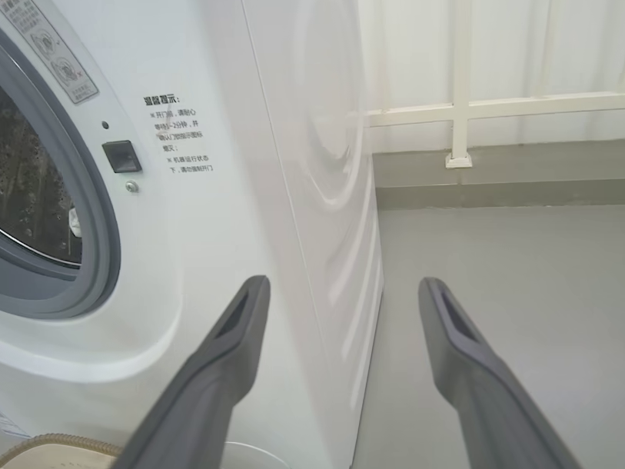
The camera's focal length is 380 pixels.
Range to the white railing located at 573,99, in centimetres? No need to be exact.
It's 95 cm away.

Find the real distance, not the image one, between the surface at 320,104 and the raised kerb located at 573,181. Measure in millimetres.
Close to 852 mm.

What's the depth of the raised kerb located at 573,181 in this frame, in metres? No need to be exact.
0.92 m or so.

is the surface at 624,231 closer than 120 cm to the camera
Yes

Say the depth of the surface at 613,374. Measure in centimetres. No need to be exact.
54 cm from the camera.

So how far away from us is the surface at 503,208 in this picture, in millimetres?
About 1008 mm from the camera.

